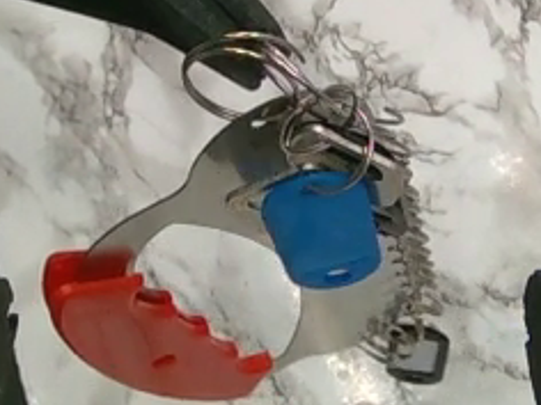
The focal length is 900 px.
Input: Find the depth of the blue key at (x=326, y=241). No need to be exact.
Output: 18 cm
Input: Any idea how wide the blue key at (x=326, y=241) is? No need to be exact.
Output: 2 cm
